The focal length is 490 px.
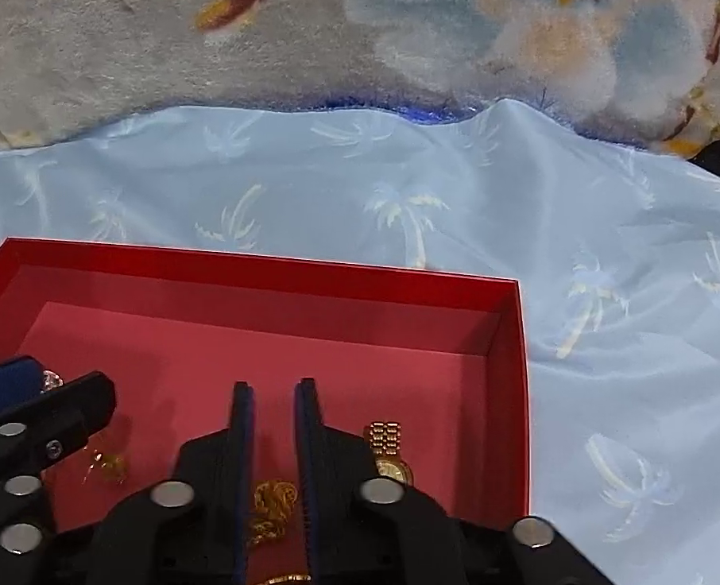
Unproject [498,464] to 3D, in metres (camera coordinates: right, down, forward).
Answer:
(0.050, 0.059, 0.160)

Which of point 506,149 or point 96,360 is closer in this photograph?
point 96,360

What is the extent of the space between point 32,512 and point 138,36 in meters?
0.302

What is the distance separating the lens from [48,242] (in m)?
0.198

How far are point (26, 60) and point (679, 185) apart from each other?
0.456 meters

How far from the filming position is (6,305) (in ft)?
0.662

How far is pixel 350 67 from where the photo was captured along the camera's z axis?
28.1 cm

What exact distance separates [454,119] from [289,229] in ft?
0.427

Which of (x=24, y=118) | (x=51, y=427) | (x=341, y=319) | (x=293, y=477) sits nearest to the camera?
(x=51, y=427)

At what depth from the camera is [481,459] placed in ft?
0.598

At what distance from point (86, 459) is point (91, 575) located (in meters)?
0.155

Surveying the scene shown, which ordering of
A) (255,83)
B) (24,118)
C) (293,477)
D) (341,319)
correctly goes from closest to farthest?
(293,477) → (341,319) → (255,83) → (24,118)

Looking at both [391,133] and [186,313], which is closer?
[186,313]

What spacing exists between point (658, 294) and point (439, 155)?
0.459 feet

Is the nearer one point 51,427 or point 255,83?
point 51,427

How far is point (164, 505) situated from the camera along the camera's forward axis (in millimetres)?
66

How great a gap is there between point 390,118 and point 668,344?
0.203 meters

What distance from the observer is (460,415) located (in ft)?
0.643

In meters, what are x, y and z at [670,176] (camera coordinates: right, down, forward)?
(0.198, -0.069, 0.258)

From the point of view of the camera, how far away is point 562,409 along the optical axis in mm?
194

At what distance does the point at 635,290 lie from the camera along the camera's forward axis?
210mm

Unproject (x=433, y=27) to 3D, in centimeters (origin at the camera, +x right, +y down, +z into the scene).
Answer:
(4.7, -14.8, 24.9)

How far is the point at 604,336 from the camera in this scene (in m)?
0.205
